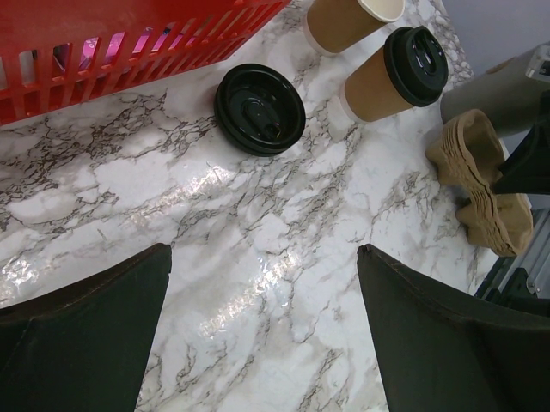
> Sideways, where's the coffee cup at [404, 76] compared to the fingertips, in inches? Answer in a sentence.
The lateral offset of the coffee cup at [404, 76] from the gripper fingertips is 5 in to the right.
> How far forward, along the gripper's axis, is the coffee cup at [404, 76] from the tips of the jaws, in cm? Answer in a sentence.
The approach-axis offset between the TCP and the coffee cup at [404, 76] is 24 cm.
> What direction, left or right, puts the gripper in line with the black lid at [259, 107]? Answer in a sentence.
To reach the black lid at [259, 107], the hand has to go left.
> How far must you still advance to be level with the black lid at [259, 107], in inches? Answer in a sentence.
Counting only the direction the gripper points, the black lid at [259, 107] is ahead of the jaw tips by 8 in.
